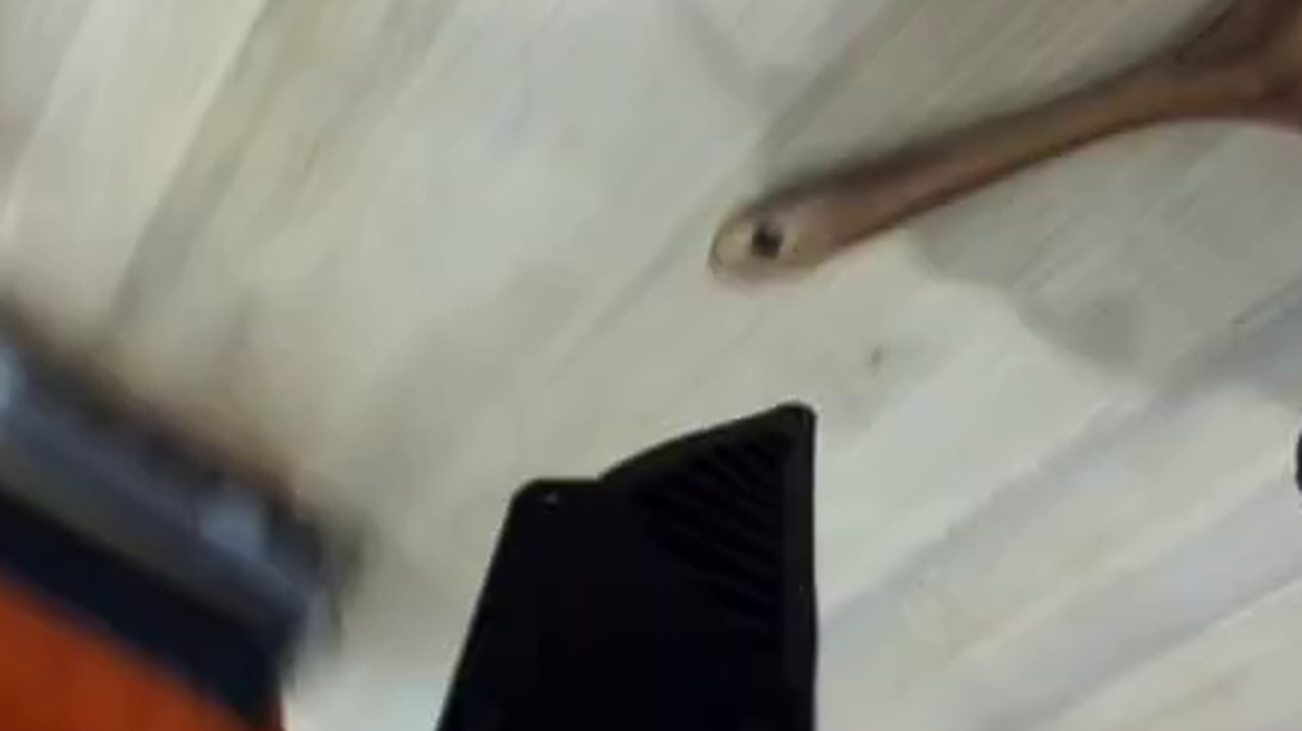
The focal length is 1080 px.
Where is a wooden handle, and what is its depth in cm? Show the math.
Position in the image: (839, 206)
Edge pixels: (712, 258), (1195, 75)
Apparent span = √((1195 − 712)² + (258 − 75)²) = 517 px
Actual span ≈ 15.0 cm
Distance = focal length × actual span / apparent span = 1080 × 15.0 / 517 = 31.3 cm
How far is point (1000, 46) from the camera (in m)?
0.299
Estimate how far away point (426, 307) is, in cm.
38.1
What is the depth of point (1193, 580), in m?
0.372
